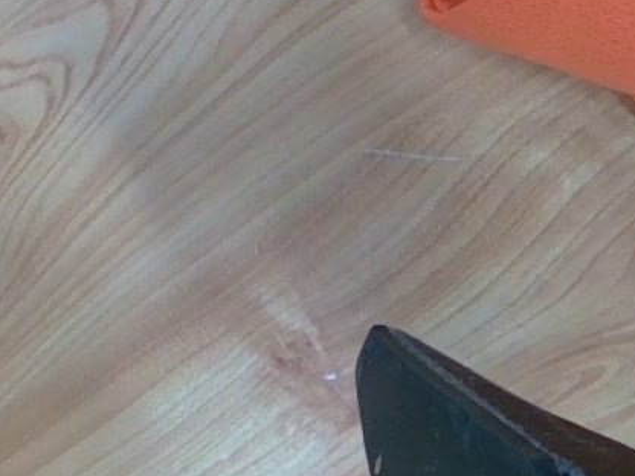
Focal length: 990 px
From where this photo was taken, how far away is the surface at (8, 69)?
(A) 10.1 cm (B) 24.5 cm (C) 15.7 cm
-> (B) 24.5 cm
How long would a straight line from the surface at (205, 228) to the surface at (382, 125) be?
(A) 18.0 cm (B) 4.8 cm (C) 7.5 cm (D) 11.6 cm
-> (B) 4.8 cm
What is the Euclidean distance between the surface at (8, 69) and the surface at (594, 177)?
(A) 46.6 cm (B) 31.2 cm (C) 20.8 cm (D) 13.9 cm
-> (D) 13.9 cm
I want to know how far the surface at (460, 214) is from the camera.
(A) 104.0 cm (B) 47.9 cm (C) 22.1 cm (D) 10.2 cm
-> (C) 22.1 cm
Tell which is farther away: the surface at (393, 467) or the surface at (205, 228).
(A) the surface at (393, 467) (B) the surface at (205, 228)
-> (B) the surface at (205, 228)
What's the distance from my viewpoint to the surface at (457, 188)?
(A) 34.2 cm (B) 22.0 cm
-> (B) 22.0 cm
